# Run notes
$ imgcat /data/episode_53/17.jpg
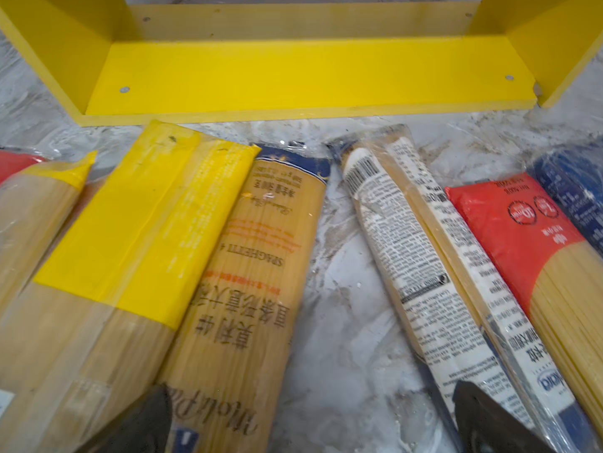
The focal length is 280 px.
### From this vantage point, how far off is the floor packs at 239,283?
~0.19 metres

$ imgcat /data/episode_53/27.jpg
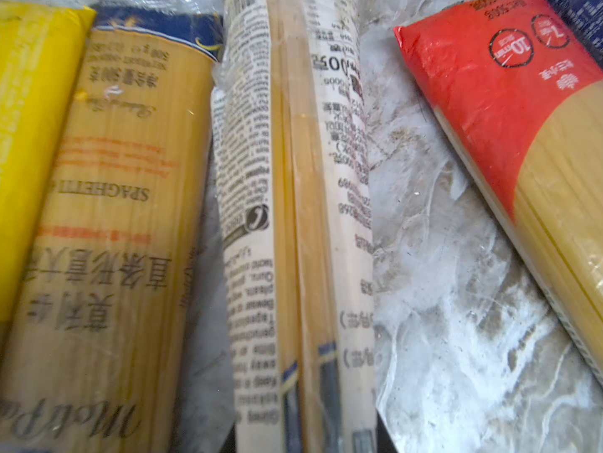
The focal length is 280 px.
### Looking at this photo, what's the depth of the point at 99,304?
~0.12 metres

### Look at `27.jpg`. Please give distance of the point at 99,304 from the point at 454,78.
~0.19 metres

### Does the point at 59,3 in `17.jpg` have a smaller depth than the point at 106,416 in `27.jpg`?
no

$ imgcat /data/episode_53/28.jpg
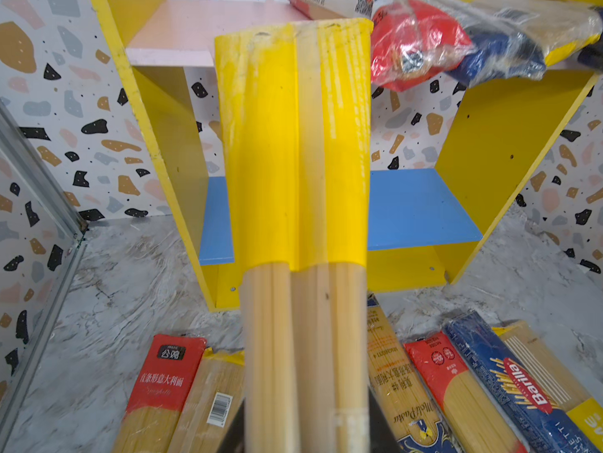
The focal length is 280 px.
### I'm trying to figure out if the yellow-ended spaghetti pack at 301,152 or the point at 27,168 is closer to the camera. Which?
the yellow-ended spaghetti pack at 301,152

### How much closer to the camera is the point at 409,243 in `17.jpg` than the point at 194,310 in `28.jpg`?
0.34 metres

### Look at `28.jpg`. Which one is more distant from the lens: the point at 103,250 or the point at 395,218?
the point at 103,250

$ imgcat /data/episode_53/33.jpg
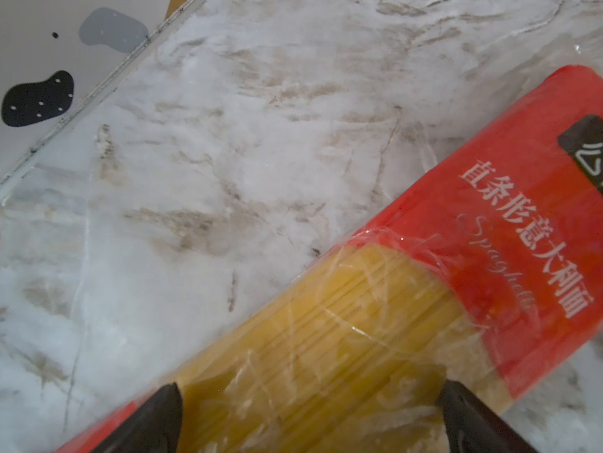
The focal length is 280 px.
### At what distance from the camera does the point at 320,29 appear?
~0.16 metres

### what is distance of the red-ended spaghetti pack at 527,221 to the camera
~0.10 metres

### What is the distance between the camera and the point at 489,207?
~0.10 metres

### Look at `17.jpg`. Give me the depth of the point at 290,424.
~0.17 metres

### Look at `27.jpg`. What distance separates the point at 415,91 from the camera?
~0.17 metres

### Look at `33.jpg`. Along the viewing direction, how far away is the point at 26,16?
~0.18 metres

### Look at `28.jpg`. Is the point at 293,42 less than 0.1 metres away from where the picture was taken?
yes

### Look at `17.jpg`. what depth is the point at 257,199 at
~0.22 metres

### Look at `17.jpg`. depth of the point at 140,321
~0.16 metres

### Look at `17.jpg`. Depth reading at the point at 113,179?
~0.20 metres

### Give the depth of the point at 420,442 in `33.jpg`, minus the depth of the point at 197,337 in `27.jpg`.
-0.06 metres

